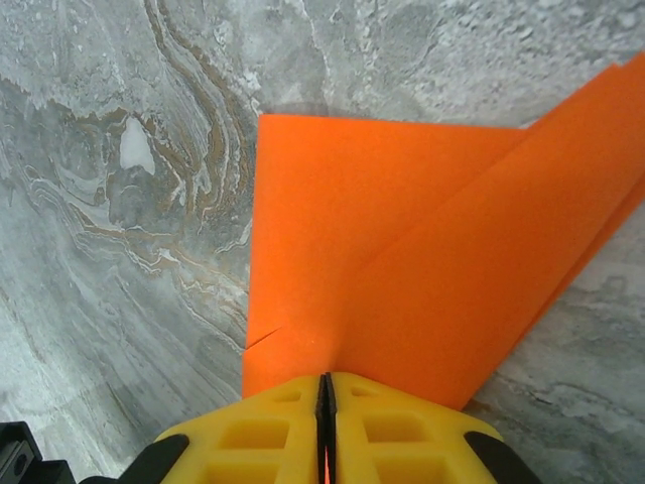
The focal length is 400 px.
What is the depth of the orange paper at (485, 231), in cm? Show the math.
Actual size ≈ 7.5 cm
Endpoints: (253, 231), (613, 231)
Size in pixels = 613 - 253 = 360 px
Distance from the camera = focal length × actual size / size in pixels = 400 × 7.5 / 360 = 8.3 cm
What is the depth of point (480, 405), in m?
0.075
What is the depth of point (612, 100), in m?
0.055
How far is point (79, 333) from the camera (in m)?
0.184
